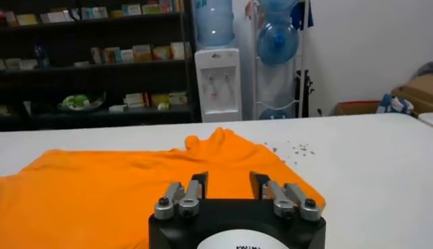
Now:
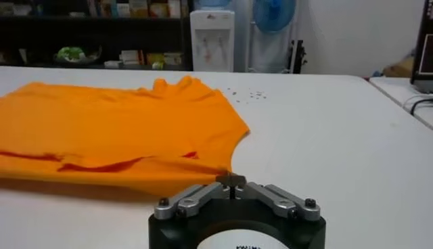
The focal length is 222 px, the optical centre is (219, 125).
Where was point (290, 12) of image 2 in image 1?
[295, 45]
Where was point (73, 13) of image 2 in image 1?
[78, 63]
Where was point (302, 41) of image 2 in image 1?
[307, 71]
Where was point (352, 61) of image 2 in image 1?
[359, 86]
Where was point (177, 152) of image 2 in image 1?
out of view
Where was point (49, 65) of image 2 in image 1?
[53, 115]
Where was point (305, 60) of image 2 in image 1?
[312, 89]
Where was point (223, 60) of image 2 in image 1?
[230, 96]
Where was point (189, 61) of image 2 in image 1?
[195, 100]
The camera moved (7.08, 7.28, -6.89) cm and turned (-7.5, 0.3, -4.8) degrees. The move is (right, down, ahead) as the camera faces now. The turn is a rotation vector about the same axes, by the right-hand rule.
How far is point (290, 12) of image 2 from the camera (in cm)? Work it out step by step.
In image 1: (295, 45)
Lens distortion: small
Corrected for the turn = (295, 45) rotated by (7.5, -0.3, 4.8) degrees = (306, 18)
Disparity in x = 306 - 290 = 16 px
Pixels from centre = 306 - 219 = 87 px
Depth = (focal length × move right - pixels from centre × move ahead) / disparity = (222 × 7.08 - 87 × (-6.89)) / 16 = (1571.76 - (-599.43)) / 16 = 2171.19 / 16 = 135.7 cm
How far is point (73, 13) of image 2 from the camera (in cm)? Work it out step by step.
In image 1: (78, 63)
Lens distortion: small
Corrected for the turn = (78, 63) rotated by (7.5, -0.3, 4.8) degrees = (76, 17)
Disparity in y = 17 - 13 = 4 px, too small to triangulate
Depth ≈ 182.5 cm
